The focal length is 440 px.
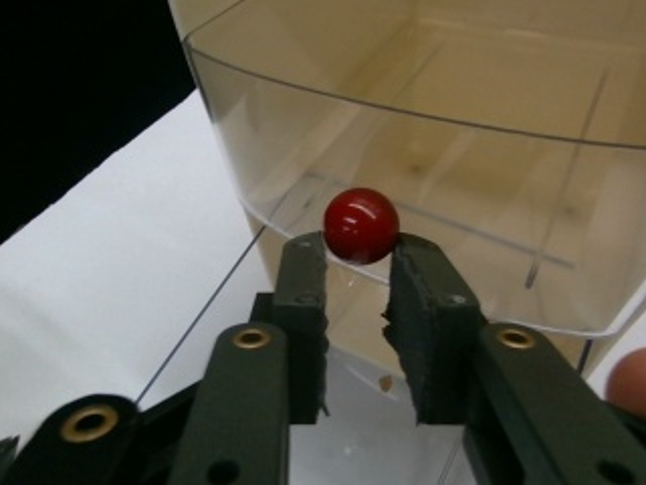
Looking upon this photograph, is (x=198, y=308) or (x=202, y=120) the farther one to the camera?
(x=202, y=120)

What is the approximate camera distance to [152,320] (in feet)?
0.843

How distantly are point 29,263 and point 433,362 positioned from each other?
12.33 inches

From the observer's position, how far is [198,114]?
0.396 metres

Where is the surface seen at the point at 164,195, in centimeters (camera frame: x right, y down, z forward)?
(-11.9, -3.6, 32.9)

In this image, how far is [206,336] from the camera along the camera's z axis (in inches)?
9.69

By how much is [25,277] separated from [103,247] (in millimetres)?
53

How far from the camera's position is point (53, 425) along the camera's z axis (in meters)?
0.056

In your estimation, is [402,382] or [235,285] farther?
[235,285]

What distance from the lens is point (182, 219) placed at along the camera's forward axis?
1.016 ft

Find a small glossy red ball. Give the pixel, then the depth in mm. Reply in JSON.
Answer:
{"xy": [360, 223], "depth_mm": 100}

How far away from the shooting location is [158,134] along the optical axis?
38.3 cm

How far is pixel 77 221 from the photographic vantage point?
0.321 meters

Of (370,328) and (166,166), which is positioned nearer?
(370,328)

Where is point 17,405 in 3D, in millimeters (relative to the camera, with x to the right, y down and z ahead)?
(-163, 87, 232)

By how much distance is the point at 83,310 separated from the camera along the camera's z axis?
0.879 ft

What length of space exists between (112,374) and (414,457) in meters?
0.163

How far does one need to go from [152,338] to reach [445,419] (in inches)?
8.23
